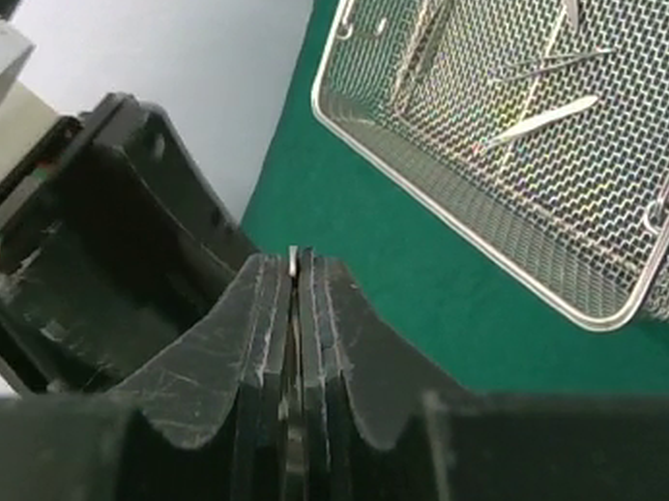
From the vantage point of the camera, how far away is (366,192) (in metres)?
0.666

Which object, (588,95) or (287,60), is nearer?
(588,95)

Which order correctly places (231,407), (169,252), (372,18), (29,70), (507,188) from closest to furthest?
(231,407)
(169,252)
(507,188)
(372,18)
(29,70)

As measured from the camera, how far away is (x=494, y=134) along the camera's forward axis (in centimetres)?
53.2

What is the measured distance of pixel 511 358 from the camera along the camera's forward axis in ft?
1.668

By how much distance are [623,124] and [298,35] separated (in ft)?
1.467

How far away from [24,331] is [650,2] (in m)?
0.386

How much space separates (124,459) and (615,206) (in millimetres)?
442

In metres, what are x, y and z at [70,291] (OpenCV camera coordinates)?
(-0.070, 0.011, 0.200)

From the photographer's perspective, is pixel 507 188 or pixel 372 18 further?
pixel 372 18

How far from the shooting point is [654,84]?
0.426 meters

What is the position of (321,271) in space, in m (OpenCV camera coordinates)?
(-0.002, 0.003, 0.129)

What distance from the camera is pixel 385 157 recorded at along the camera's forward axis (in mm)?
547

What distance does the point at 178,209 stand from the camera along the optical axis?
215mm

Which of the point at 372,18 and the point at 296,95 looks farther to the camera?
the point at 296,95

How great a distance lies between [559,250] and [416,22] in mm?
249

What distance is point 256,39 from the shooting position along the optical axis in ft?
2.588

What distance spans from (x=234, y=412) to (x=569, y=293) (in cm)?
36.3

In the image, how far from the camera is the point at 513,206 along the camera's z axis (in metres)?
0.510

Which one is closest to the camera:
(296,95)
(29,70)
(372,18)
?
(372,18)

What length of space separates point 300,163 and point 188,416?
0.708 m

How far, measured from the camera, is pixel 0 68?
0.162 m

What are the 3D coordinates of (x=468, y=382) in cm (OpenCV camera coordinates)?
(9.2, 8.9, 54.1)
